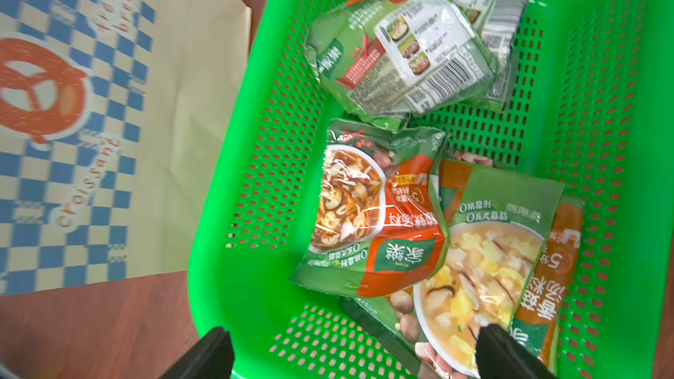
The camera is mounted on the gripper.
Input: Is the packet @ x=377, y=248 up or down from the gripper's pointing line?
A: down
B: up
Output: A
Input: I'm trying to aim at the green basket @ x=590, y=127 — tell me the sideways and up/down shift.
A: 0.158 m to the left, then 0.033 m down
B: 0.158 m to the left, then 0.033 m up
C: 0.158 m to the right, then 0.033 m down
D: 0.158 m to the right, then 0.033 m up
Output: D
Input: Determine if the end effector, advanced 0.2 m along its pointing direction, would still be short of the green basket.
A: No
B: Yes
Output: A
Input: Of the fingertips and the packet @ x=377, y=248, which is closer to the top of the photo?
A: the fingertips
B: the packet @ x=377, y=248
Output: B
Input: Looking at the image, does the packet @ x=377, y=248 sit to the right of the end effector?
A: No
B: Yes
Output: B
